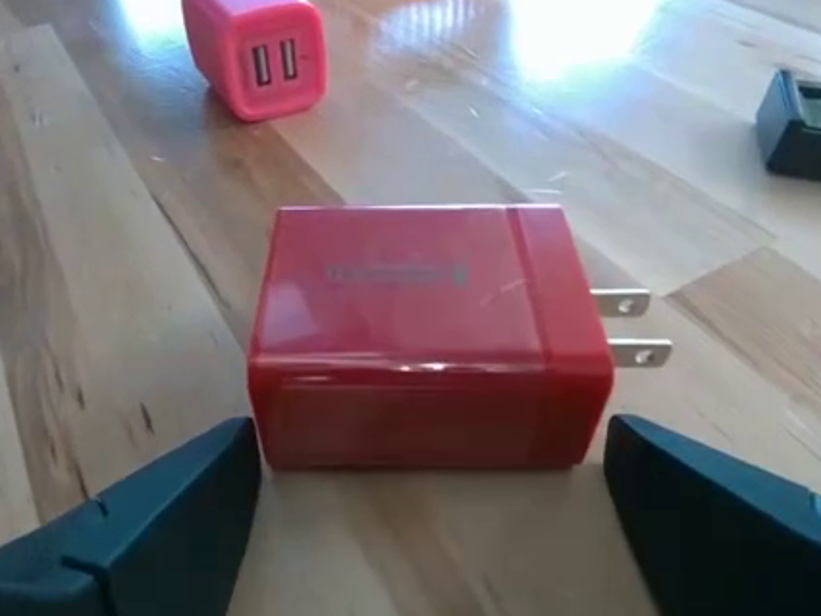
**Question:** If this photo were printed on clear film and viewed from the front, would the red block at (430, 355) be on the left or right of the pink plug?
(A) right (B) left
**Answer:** (A)

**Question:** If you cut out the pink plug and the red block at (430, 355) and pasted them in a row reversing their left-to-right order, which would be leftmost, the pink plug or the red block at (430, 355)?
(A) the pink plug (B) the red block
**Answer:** (B)

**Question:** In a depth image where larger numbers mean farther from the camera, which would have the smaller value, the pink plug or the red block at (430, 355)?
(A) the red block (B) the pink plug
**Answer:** (A)

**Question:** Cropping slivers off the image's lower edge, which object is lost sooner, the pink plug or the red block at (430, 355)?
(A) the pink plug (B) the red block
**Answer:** (B)

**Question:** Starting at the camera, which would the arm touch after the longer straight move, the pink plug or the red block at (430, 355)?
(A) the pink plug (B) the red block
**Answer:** (A)

